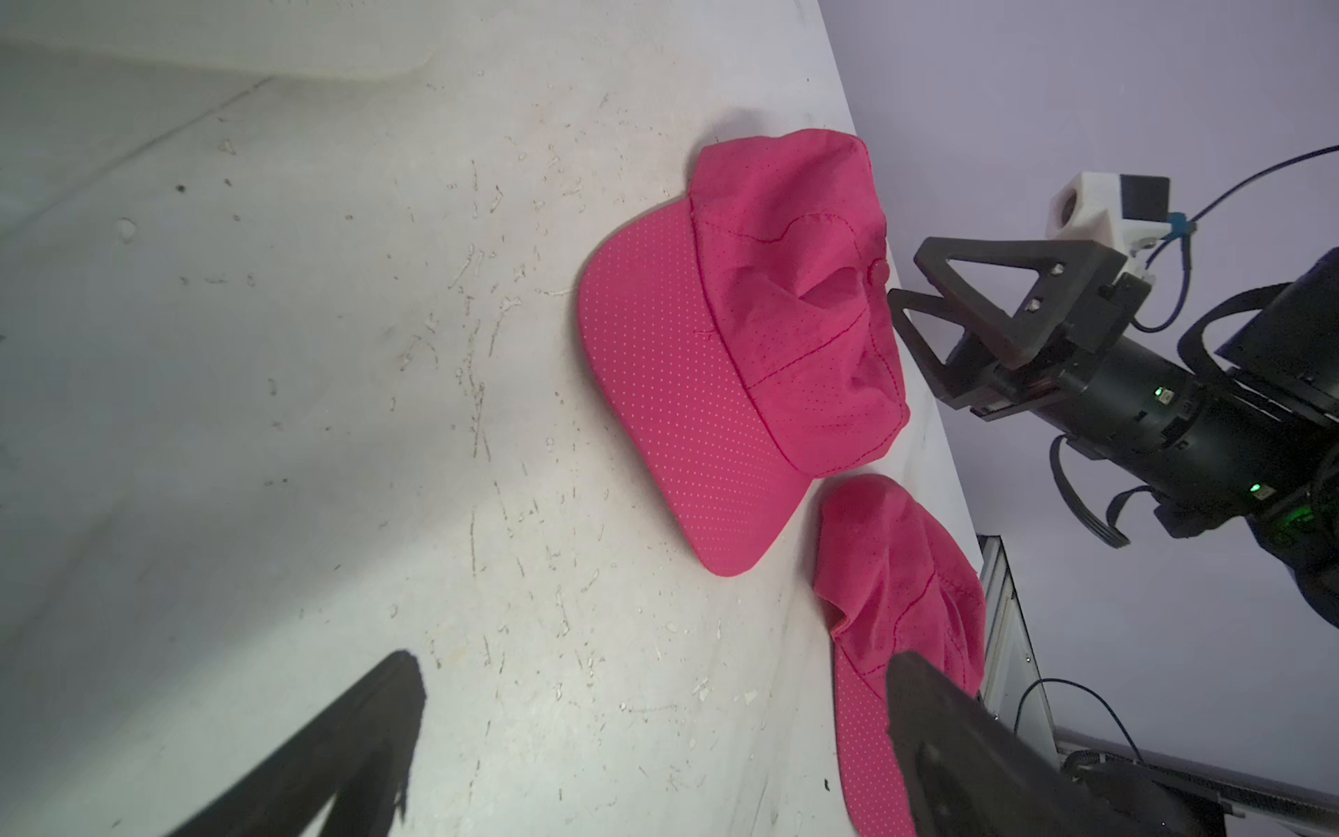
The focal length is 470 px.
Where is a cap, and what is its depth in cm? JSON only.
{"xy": [732, 309], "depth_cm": 23.8}
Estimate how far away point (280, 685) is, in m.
0.122
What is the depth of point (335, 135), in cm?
15.0
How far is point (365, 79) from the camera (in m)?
0.159
